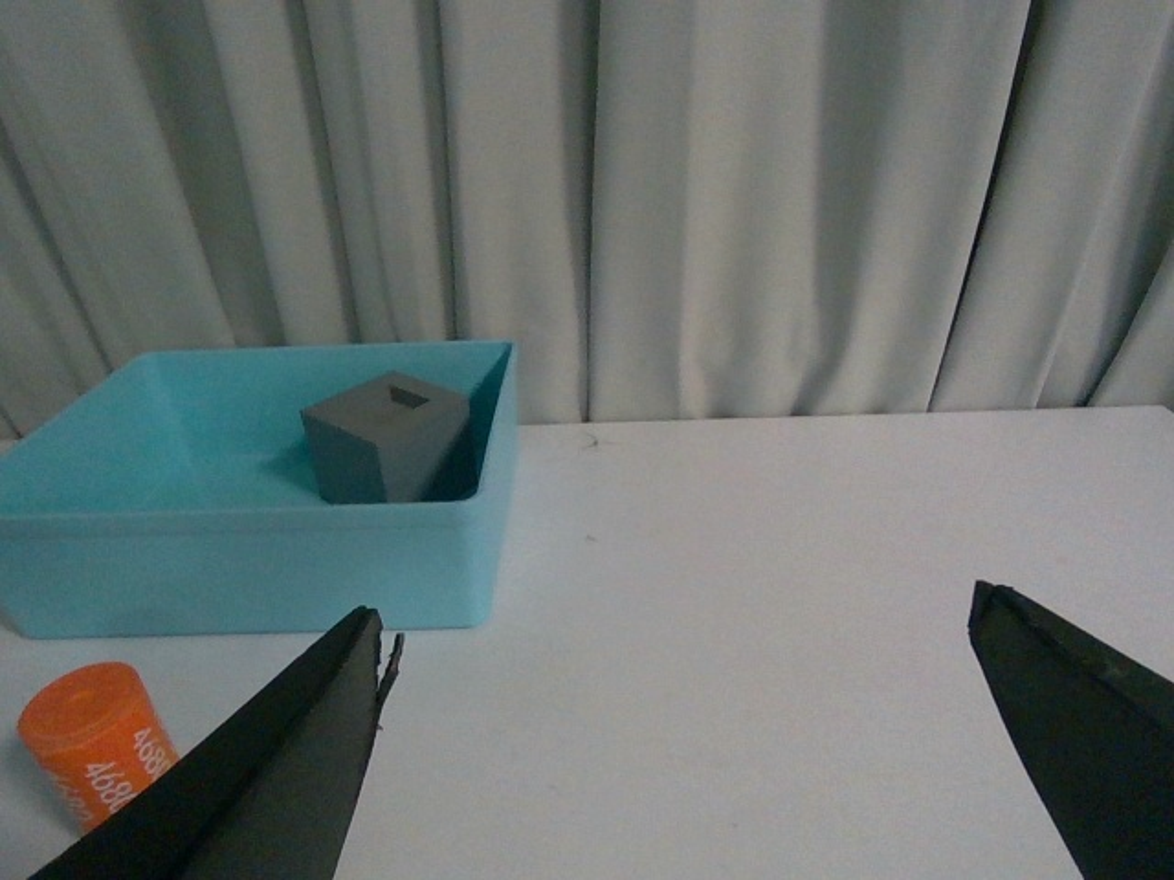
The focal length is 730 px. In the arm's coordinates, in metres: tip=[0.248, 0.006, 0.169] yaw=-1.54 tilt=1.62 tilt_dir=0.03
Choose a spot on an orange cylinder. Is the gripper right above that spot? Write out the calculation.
Orange cylinder: at (92, 728)
Spot straight below the gripper: below the picture
Error right in the picture ≈ -0.224 m
Error up in the picture ≈ 0.139 m
Picture right, in the arm's axes = (cos(yaw), sin(yaw)) = (cos(-1.54), sin(-1.54)) = (0.031, -1.000)
Picture up, in the arm's axes = (-sin(yaw), cos(yaw)) = (1.000, 0.031)
Move = error right · picture right + error up · picture up = -0.224 · (0.031, -1.000) + 0.139 · (1.000, 0.031) = (0.132, 0.228) m
Target = tip + move = (0.248, 0.006) + (0.132, 0.228) = (0.380, 0.234) m
Distance to move = √(0.132² + 0.228²) = 0.263 m
Lined up (within 0.02 m)? 0.263 ≥ 0.02, so no
